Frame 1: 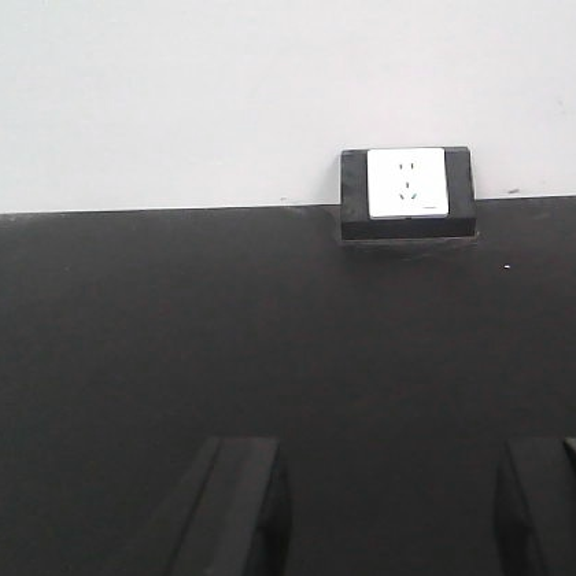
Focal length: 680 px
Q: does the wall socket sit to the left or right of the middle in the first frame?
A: right
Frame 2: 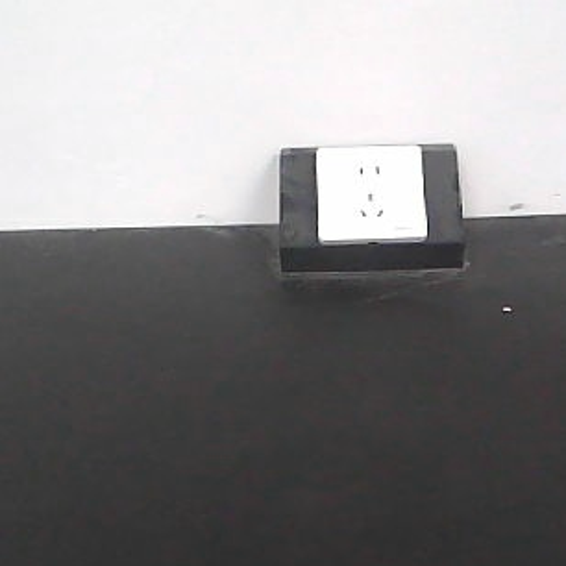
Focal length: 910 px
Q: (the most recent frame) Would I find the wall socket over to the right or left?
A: right
